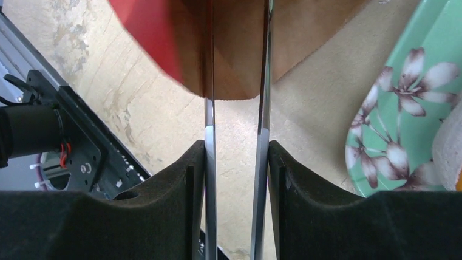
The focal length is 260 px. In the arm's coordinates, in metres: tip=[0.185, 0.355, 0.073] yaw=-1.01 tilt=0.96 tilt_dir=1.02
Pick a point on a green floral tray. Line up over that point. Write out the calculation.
Green floral tray: at (441, 53)
Going straight down, the gripper lands at: (280, 133)
Offset right in the image ≈ 0.097 m
Offset up in the image ≈ 0.051 m
Image right, in the arm's axes = (cos(yaw), sin(yaw)) = (cos(-1.01), sin(-1.01)) = (0.532, -0.847)
Image up, in the arm's axes = (-sin(yaw), cos(yaw)) = (0.847, 0.532)
Move = offset right · image right + offset up · image up = 0.097 · (0.532, -0.847) + 0.051 · (0.847, 0.532) = (0.095, -0.055) m
Target = tip + move = (0.185, 0.355) + (0.095, -0.055) = (0.280, 0.300) m
Distance to move = √(0.095² + (-0.055)²) = 0.110 m
Lined up before moving (within 0.02 m)? 0.110 ≥ 0.02, so no
